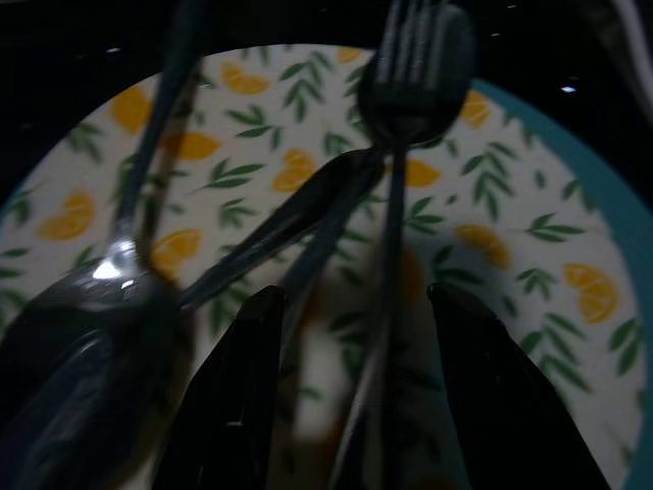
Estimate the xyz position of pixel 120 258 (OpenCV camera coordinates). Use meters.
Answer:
(-0.056, 0.004, 0.111)

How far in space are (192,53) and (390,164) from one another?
0.085 meters

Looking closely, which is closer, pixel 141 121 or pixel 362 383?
pixel 362 383

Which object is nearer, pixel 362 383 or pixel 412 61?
pixel 362 383

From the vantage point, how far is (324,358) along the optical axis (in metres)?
0.119

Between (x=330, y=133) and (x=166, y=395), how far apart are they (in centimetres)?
10.2

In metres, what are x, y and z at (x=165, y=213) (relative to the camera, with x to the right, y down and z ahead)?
(-0.054, -0.010, 0.136)

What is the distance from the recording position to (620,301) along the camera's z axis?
0.131 metres

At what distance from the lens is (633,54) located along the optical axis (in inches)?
7.86

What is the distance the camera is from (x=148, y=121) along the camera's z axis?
0.138 m

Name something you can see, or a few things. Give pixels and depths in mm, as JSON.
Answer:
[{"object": "metal fork", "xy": [403, 153], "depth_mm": 146}]

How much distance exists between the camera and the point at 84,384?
90 mm

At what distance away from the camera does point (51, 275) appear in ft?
0.399

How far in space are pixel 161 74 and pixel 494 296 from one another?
13.7 cm

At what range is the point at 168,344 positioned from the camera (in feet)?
0.354

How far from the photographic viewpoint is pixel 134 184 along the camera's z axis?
0.128 m

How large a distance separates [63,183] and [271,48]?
9.1 cm
